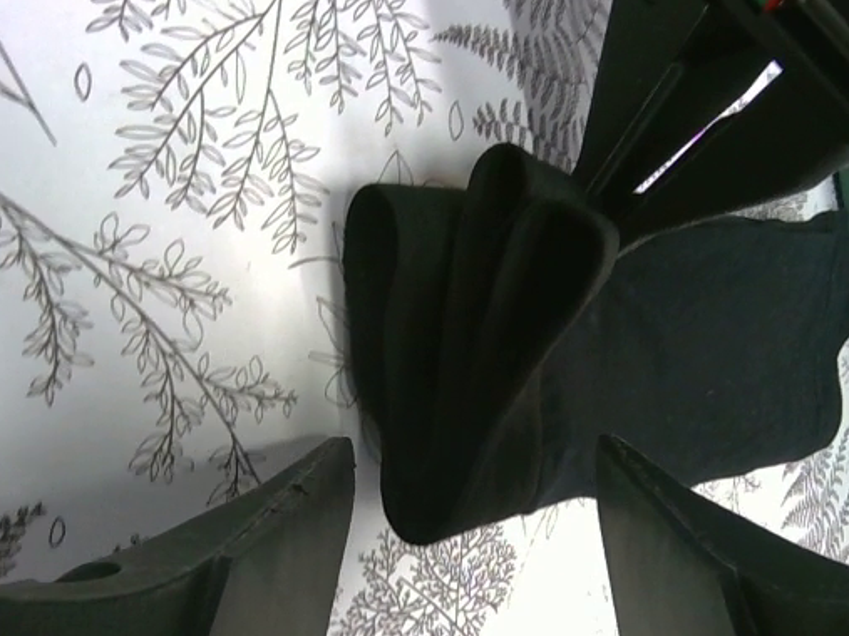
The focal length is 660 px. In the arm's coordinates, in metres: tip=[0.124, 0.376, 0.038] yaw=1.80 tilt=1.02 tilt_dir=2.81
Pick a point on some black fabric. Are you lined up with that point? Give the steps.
Black fabric: pixel (494, 370)
Going straight down, the gripper lands at: (471, 453)
Error right in the picture ≈ -0.004 m
Error up in the picture ≈ 0.019 m
Picture right, in the arm's axes = (cos(yaw), sin(yaw)) = (cos(1.80), sin(1.80)) = (-0.227, 0.974)
Picture up, in the arm's axes = (-sin(yaw), cos(yaw)) = (-0.974, -0.227)
Move = error right * picture right + error up * picture up = -0.004 * (-0.227, 0.974) + 0.019 * (-0.974, -0.227) = (-0.018, -0.008) m
Goal = tip + move = (0.124, 0.376) + (-0.018, -0.008) = (0.106, 0.368) m
Length of the move = sqrt((-0.018)^2 + (-0.008)^2) = 0.01970 m
Lined up (within 0.02 m)? 0.01970 < 0.02, so yes
